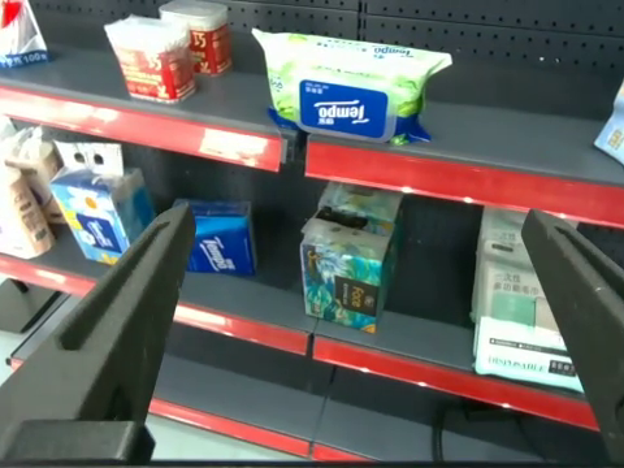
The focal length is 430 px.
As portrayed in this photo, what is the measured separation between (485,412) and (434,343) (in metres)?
0.393

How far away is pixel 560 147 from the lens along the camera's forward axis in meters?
0.470

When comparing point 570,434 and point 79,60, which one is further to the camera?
point 570,434

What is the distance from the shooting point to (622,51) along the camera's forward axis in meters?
0.590

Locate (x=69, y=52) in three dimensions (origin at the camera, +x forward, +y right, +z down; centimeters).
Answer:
(68.1, -37.1, -27.8)

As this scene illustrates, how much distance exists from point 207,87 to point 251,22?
0.218 m

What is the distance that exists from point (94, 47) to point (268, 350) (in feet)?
2.539

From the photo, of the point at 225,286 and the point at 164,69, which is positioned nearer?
the point at 164,69

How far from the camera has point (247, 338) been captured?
789 millimetres

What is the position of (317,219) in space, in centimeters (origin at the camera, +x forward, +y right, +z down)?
(67.0, 1.0, -2.3)

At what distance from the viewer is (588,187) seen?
425mm

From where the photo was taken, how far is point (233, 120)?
514 mm

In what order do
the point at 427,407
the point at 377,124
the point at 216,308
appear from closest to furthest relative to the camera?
the point at 377,124 → the point at 216,308 → the point at 427,407

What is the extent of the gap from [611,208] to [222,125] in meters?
0.432

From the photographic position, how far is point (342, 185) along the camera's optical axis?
2.434ft

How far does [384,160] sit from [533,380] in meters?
0.447

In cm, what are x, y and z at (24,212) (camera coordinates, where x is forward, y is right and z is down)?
(87.6, -56.8, -4.2)

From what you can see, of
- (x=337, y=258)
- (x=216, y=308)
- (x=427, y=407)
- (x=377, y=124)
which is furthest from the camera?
(x=427, y=407)

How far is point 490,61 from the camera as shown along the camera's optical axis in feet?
2.114

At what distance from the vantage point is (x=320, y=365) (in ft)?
3.580

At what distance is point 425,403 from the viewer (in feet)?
3.314

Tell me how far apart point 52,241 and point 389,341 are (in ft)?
2.416
